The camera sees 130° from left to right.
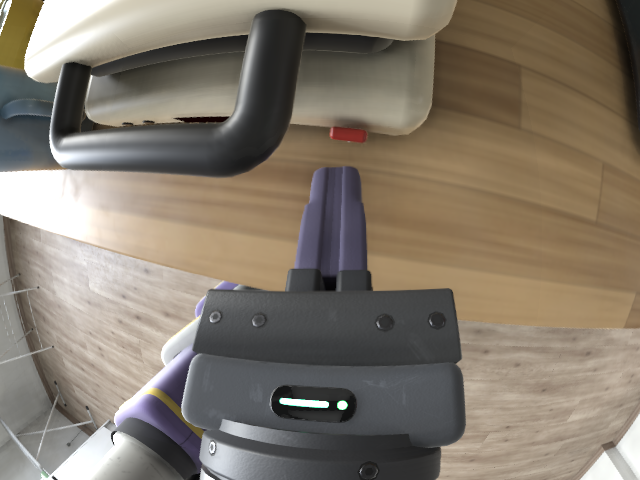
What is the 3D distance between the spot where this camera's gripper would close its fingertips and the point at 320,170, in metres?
0.012

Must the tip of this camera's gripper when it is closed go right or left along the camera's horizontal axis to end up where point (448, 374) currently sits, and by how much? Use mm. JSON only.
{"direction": "right", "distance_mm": 20}

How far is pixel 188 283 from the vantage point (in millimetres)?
1226

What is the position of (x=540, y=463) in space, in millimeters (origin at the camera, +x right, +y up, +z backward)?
(1634, -1656, -1158)

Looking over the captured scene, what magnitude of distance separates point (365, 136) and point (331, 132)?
0.015 meters

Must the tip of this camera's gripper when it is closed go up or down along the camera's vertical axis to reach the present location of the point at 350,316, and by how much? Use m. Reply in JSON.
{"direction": "down", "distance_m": 0.046}

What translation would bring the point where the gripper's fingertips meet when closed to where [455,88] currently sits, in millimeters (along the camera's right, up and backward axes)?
(71, 62, -9)

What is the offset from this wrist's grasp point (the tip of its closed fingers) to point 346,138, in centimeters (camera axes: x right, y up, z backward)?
(0.3, 1.6, 1.3)

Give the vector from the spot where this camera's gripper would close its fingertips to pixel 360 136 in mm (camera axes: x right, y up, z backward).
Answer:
(9, 16, 15)

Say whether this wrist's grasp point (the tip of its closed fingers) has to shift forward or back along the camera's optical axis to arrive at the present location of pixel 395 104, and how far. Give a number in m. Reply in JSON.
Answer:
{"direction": "back", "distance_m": 0.026}

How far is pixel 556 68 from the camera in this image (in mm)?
119

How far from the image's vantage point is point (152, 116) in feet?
0.418

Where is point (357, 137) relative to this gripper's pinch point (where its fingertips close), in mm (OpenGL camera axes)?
(8, 16, 14)

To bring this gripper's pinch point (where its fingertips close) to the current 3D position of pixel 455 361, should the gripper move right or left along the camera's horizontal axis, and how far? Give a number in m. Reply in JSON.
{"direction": "right", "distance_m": 0.023}

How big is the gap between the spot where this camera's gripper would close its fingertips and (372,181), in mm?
35

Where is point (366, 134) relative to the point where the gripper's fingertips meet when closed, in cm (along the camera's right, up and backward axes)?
(1.1, 1.7, 1.5)

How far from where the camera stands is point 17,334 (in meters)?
1.584

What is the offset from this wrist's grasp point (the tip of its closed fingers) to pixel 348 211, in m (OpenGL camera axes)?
(0.002, -0.017, 0.025)
